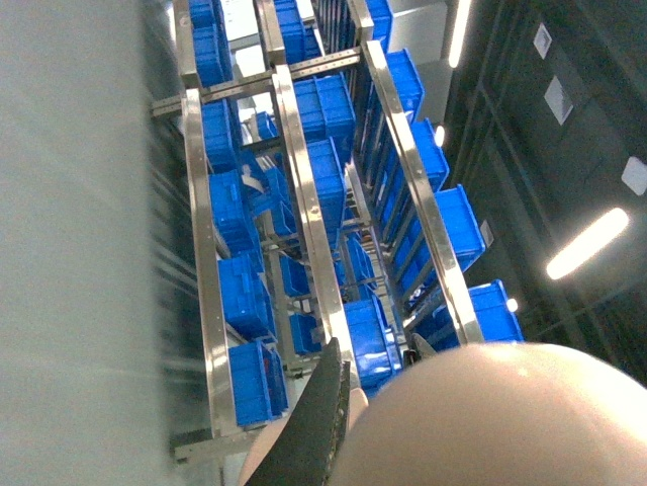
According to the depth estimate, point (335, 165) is 2.1 m from the camera.
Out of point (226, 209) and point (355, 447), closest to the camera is point (355, 447).
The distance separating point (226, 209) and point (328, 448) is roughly 2.2 m.
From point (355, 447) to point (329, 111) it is 2.4 m.
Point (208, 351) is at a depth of 1.8 m.
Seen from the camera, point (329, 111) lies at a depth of 2.3 m.
